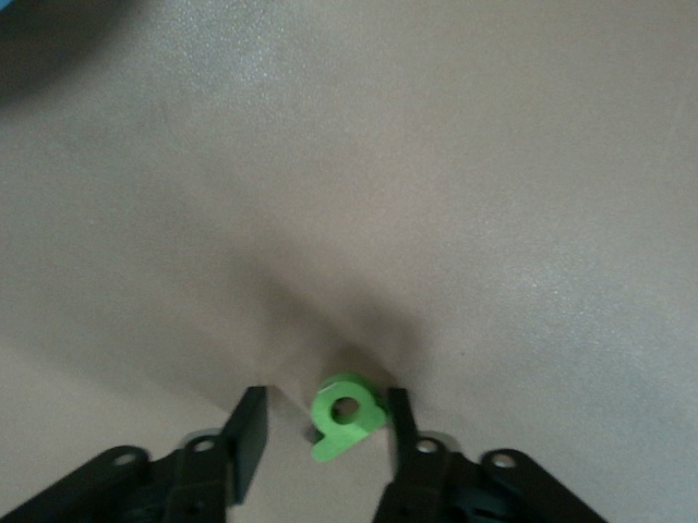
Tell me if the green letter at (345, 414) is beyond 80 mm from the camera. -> yes
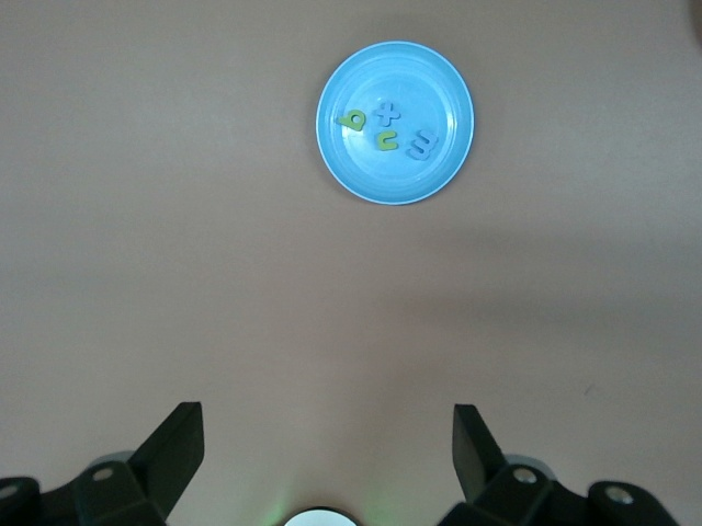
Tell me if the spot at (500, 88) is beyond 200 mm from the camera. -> yes
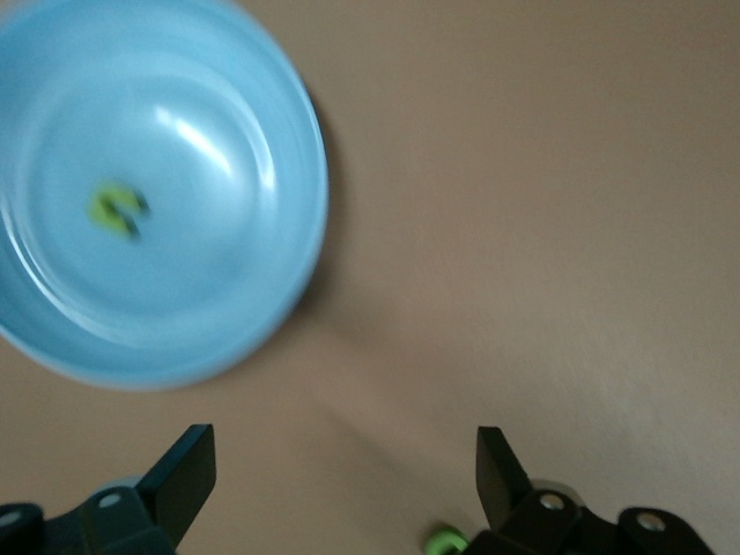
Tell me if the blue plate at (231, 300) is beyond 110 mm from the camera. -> yes
